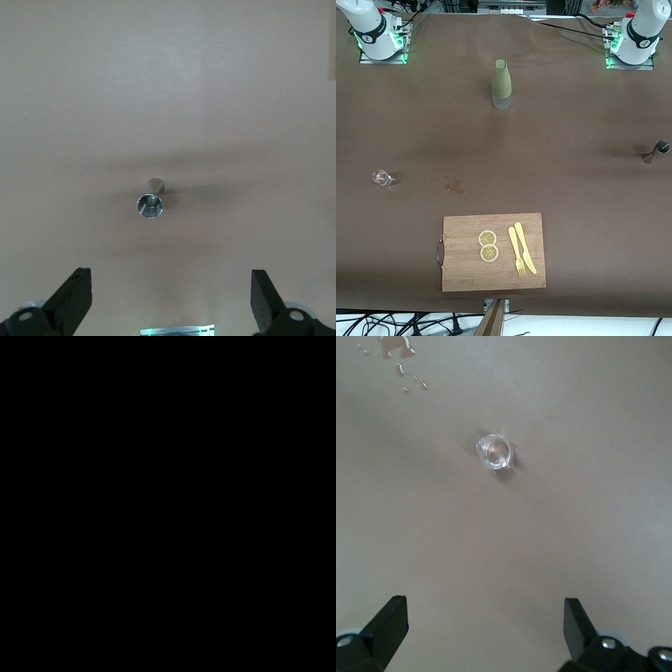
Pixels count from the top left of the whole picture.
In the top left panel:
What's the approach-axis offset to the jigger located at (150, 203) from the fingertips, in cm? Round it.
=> Still 35 centimetres.
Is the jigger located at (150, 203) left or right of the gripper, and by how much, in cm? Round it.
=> Looks like 7 centimetres to the left.
